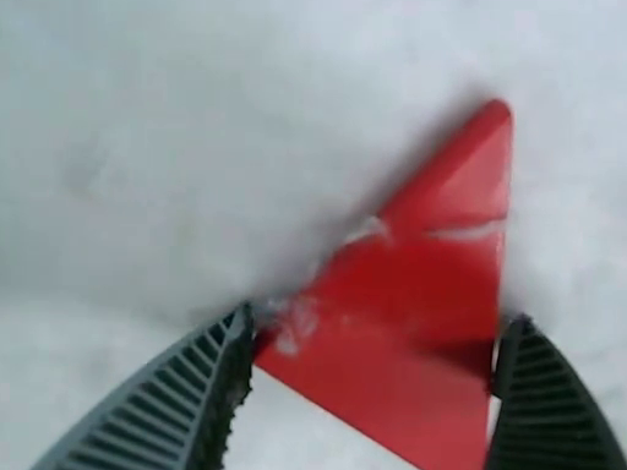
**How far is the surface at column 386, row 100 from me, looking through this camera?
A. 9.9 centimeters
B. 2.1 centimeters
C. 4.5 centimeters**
A. 9.9 centimeters

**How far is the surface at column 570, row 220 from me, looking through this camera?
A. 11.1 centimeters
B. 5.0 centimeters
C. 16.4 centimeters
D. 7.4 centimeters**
A. 11.1 centimeters

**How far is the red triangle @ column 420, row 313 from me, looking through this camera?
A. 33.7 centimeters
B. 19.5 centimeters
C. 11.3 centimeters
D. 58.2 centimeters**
C. 11.3 centimeters

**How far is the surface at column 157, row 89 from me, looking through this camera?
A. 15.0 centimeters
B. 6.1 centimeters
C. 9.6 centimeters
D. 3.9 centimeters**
C. 9.6 centimeters

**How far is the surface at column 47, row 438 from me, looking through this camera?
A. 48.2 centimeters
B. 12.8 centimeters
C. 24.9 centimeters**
B. 12.8 centimeters

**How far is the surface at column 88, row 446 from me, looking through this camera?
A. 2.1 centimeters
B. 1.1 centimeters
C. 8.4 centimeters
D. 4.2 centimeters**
C. 8.4 centimeters

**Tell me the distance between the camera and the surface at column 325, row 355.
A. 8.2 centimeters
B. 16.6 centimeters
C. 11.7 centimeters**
C. 11.7 centimeters

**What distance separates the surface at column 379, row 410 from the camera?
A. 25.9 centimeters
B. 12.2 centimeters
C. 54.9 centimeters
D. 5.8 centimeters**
B. 12.2 centimeters

